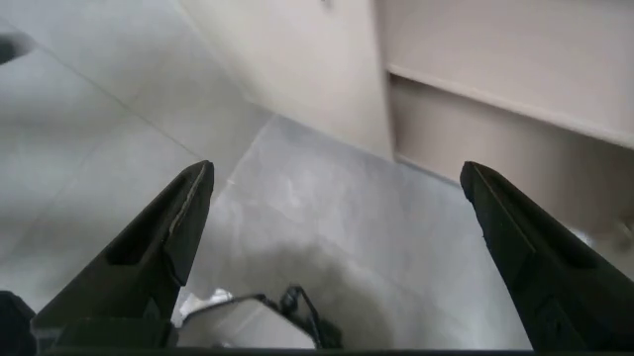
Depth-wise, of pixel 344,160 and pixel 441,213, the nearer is pixel 441,213.
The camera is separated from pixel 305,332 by 21 in.
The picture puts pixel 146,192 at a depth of 30 in.
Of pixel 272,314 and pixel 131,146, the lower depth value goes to pixel 272,314.
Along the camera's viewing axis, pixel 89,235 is 28 in out.
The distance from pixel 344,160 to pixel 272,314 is 17 in.
